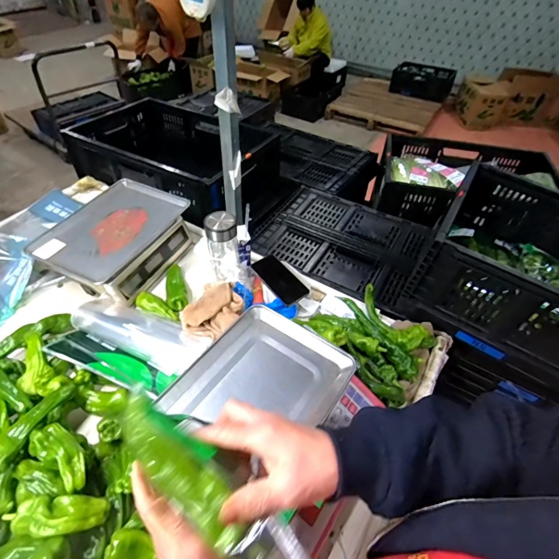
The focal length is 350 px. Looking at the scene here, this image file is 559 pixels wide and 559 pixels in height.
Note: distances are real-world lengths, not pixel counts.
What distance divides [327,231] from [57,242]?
2.292 ft

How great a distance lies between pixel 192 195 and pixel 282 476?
85.6 cm

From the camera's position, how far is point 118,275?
786mm

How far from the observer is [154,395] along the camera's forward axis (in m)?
0.633

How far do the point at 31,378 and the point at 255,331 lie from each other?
0.408m

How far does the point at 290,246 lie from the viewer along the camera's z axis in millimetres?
1018

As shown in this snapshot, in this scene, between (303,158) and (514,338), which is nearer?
(514,338)

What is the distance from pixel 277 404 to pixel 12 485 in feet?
1.377

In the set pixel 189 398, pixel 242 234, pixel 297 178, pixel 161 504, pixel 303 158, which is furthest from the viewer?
pixel 303 158

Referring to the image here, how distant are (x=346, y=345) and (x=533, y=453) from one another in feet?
1.203

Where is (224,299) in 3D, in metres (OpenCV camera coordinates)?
(-0.118, 0.043, 0.757)

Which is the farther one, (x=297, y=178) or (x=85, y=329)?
(x=297, y=178)

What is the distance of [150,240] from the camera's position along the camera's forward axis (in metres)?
0.851

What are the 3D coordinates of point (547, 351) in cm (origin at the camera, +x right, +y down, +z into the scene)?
(53.9, 14.5, 70.5)

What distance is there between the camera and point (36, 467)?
1.733 ft

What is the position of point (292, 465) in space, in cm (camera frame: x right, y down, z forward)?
(1.1, 15.8, 29.8)

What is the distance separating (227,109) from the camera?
715mm

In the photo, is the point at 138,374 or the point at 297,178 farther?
the point at 297,178

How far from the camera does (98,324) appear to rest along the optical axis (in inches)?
28.59

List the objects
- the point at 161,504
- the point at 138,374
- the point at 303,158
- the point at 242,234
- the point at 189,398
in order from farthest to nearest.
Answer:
the point at 303,158, the point at 242,234, the point at 138,374, the point at 189,398, the point at 161,504

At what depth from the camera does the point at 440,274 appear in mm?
714

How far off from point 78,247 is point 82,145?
0.473m

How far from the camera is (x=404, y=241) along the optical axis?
104.5cm
